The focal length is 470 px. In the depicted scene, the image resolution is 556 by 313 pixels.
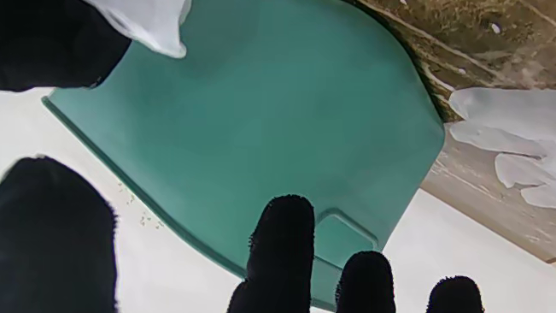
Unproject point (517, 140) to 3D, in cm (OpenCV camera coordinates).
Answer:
(14.0, -0.9, 26.4)

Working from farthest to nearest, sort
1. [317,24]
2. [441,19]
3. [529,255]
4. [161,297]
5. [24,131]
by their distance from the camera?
1. [24,131]
2. [161,297]
3. [529,255]
4. [317,24]
5. [441,19]

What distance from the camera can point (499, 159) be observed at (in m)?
0.303

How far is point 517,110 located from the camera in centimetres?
22.7

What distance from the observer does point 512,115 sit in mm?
234

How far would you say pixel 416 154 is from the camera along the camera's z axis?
29.4 cm

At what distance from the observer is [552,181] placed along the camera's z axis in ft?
0.900

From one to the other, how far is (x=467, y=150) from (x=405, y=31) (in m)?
0.137

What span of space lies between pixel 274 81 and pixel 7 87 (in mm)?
132

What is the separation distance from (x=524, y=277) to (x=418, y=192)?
16.8 cm

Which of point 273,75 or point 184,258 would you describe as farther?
point 184,258

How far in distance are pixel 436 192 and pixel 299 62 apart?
385 mm

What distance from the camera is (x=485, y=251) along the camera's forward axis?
55.0 cm

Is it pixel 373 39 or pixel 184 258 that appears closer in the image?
pixel 373 39

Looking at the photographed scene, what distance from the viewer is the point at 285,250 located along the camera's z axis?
10.7 centimetres

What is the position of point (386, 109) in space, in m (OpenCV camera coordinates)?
(0.060, -0.025, 0.255)

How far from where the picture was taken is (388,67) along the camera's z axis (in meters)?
0.250

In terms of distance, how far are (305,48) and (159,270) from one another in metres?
0.573

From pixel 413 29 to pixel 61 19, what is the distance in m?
0.174

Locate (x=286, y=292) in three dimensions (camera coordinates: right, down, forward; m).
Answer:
(0.002, 0.029, 0.099)

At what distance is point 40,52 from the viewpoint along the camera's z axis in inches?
9.59

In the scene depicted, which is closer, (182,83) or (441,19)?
(441,19)

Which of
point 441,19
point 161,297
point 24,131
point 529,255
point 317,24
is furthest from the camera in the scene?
point 24,131
